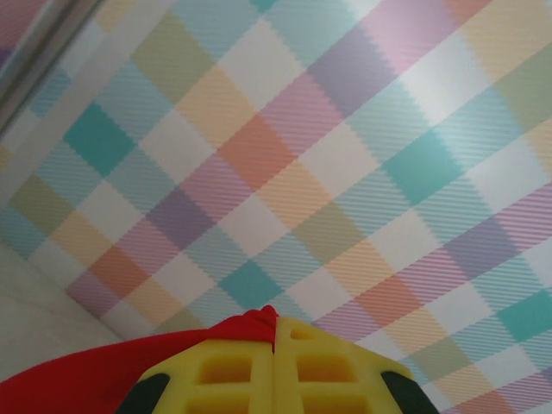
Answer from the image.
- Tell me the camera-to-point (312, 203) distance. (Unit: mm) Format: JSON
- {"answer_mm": 533}
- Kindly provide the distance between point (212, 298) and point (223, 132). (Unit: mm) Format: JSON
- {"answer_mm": 311}
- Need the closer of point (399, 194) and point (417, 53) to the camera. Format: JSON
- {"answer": "point (417, 53)"}
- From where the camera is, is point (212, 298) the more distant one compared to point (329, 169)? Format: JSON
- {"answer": true}
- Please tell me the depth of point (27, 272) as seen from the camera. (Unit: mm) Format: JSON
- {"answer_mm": 617}
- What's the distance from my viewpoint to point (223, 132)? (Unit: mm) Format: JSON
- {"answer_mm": 500}
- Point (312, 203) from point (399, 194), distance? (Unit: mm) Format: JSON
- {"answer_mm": 133}
